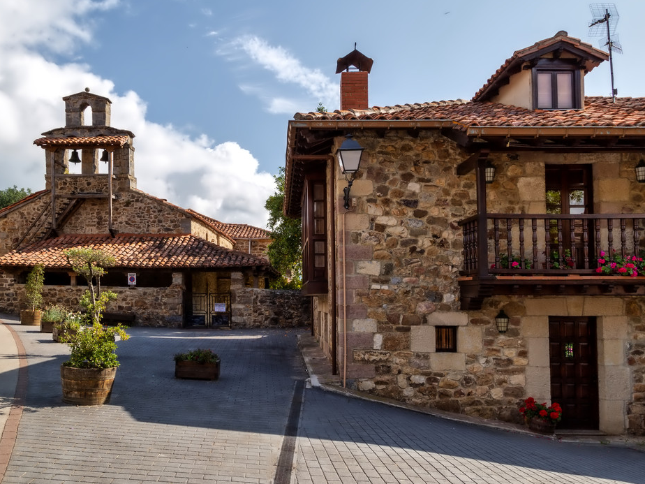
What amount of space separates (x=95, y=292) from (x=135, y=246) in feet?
10.1

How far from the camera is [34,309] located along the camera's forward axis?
62.3ft

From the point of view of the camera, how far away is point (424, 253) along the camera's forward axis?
9.90 metres

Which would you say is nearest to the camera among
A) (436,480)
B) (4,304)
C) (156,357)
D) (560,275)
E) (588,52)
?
(436,480)

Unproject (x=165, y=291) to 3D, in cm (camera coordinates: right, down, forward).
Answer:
(-599, 189, 2133)

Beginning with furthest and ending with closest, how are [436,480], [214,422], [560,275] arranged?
[560,275], [214,422], [436,480]

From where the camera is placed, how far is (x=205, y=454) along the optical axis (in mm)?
6294

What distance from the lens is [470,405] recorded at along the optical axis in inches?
388

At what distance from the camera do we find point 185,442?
6.70m

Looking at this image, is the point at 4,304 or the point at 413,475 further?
the point at 4,304

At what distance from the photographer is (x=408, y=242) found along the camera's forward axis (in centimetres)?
987

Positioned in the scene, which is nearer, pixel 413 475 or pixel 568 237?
pixel 413 475

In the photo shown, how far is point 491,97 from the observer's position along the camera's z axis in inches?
503

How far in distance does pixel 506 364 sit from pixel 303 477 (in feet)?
18.2

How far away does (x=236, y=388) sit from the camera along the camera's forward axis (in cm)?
995

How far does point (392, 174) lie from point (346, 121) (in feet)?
4.28

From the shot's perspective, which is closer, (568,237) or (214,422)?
(214,422)

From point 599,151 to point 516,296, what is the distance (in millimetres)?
2870

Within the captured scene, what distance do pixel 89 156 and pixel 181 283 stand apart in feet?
26.3

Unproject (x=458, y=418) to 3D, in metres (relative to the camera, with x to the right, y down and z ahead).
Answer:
(2.28, 2.93, 9.38)

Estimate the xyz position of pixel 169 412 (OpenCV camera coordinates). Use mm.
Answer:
(-2212, 2469, 8109)

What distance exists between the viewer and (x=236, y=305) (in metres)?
21.8

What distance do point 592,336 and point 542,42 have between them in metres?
5.58
